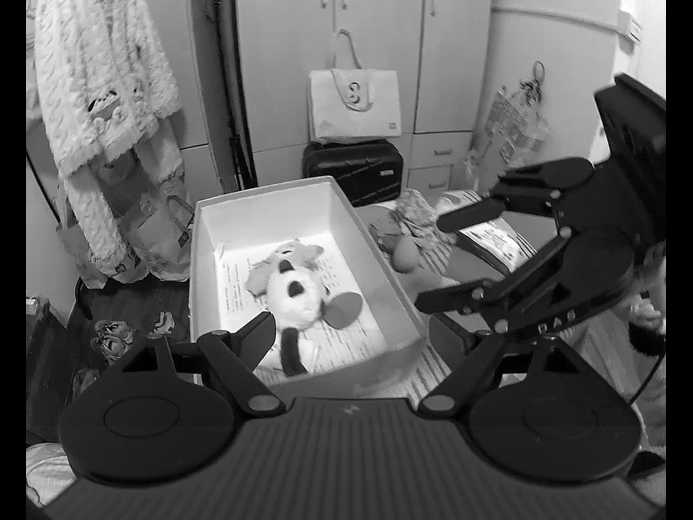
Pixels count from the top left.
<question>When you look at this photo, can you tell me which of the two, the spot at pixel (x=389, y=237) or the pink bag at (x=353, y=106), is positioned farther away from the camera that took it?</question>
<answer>The pink bag at (x=353, y=106)</answer>
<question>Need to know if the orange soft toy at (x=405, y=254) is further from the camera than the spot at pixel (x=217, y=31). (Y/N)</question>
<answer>N</answer>
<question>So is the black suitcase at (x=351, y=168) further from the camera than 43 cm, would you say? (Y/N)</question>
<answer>Y</answer>
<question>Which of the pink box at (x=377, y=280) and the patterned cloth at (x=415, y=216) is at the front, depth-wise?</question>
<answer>The pink box</answer>
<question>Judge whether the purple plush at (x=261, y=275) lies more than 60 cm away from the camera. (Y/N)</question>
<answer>N</answer>
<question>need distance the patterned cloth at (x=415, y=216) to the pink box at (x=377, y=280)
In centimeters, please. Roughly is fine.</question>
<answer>16 cm</answer>
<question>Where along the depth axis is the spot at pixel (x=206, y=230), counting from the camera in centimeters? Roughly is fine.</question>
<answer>41 cm</answer>
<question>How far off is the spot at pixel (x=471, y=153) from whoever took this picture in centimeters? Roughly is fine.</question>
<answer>133 cm</answer>
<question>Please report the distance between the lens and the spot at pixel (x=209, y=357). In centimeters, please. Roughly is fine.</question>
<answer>8 cm</answer>
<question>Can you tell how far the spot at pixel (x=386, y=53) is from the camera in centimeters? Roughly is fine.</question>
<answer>96 cm</answer>
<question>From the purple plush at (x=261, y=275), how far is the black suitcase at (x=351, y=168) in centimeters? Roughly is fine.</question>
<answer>71 cm</answer>
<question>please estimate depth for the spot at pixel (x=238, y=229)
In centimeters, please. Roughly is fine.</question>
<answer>44 cm</answer>
